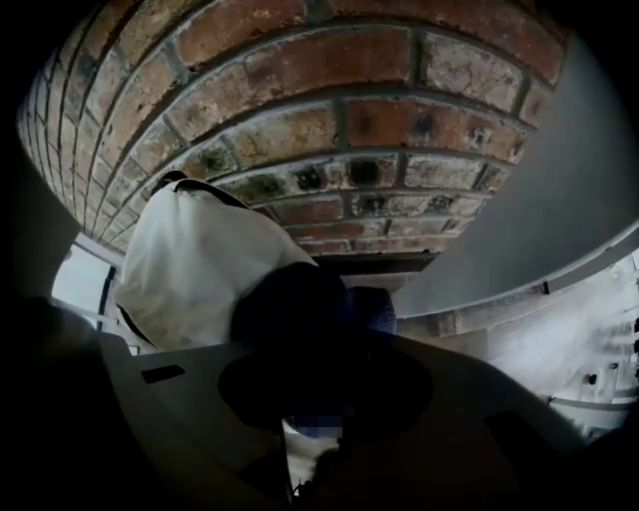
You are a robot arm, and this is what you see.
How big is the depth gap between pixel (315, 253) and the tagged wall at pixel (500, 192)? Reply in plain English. I'd need a view that shows the tagged wall, and this one doesn't.
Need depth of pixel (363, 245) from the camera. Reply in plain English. From where the picture was taken, pixel (363, 245) is about 12.5in away.
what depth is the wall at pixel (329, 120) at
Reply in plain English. The z-distance from the camera to the wall at pixel (329, 120) is 4.3in.
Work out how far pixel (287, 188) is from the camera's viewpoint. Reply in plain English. From the lens, pixel (287, 188) is about 7.3in away.
